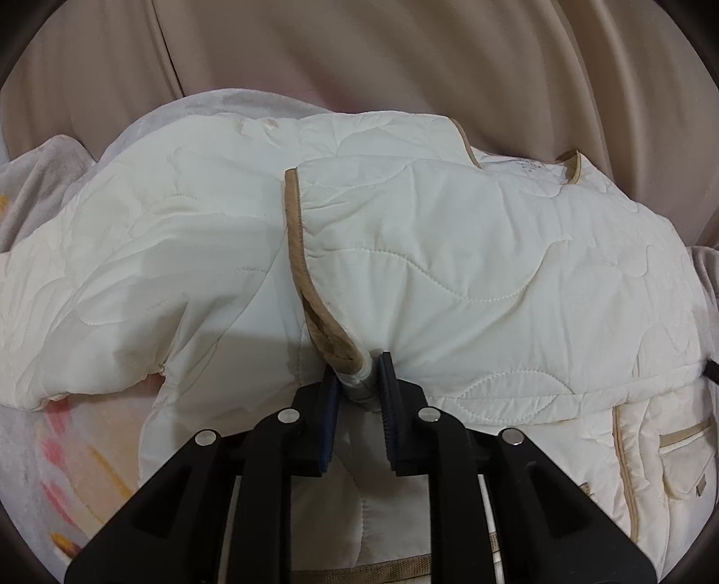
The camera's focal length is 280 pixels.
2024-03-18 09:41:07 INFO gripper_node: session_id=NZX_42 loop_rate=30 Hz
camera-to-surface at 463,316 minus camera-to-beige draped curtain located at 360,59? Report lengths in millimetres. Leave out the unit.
-97
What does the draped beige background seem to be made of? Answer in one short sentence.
It seems to be made of soft fabric.
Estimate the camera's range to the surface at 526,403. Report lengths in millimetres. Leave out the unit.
110
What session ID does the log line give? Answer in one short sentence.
The session ID is NZX_42.
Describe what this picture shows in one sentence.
A black two-fingered gripper is pinching the brown-trimmed edge of a white quilted jacket that lies partly folded on a patterned cloth, with beige fabric behind it.
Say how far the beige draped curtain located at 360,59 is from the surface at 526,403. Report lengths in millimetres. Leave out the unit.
340
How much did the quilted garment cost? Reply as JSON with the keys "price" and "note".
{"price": null, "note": "The price can't be told from the photo."}
